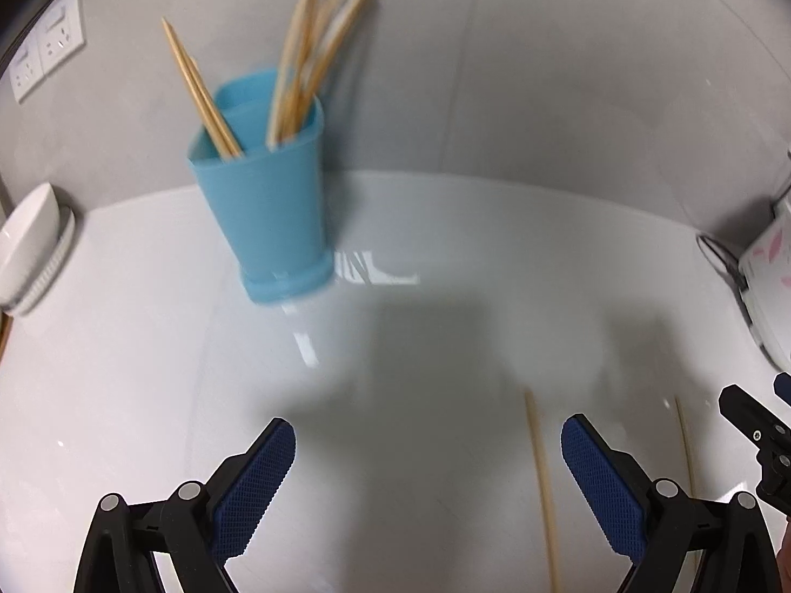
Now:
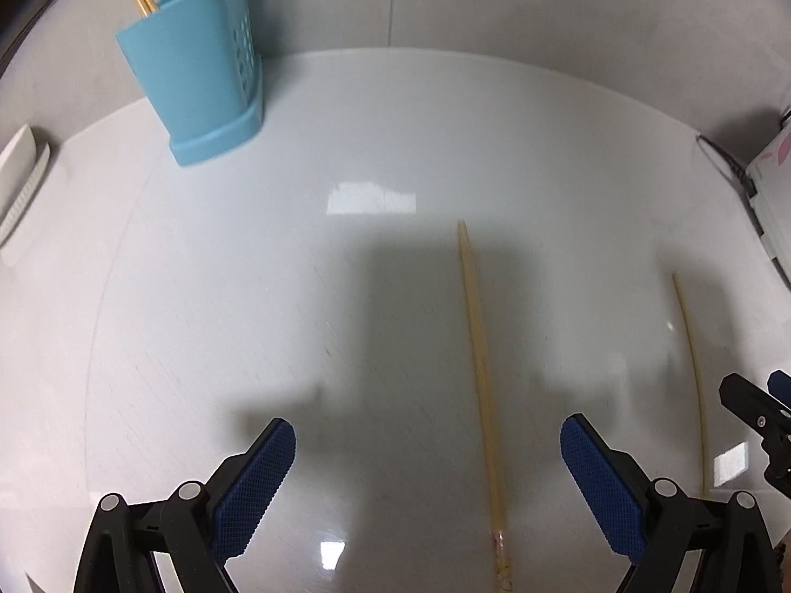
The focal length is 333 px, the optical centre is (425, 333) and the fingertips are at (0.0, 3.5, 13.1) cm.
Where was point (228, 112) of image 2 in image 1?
[306, 260]
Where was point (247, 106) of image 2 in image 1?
[323, 253]
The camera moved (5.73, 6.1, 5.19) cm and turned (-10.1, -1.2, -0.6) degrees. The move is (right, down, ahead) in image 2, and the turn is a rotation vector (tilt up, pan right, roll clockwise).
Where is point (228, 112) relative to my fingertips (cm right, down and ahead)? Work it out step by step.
Match in image 1: (306, 260)
Lens distortion: too large to triangulate
Depth ~ 16.6 cm
Right of the camera ~ -14.0 cm
Down from the camera ~ -15.7 cm
From the fingertips = (right, down, depth) - fingertips = (-14.0, -15.7, 16.6) - (0.0, 3.5, 13.1) = (-14.0, -19.2, 3.5) cm
If I closed now, would that point be between the fingertips? no
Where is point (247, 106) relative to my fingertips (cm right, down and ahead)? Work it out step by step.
Match in image 1: (323, 253)
Lens distortion: too large to triangulate
Depth ~ 17.7 cm
Right of the camera ~ -13.2 cm
Down from the camera ~ -16.8 cm
From the fingertips = (right, down, depth) - fingertips = (-13.2, -16.8, 17.7) - (0.0, 3.5, 13.1) = (-13.2, -20.3, 4.6) cm
If I closed now, would that point be between the fingertips? no
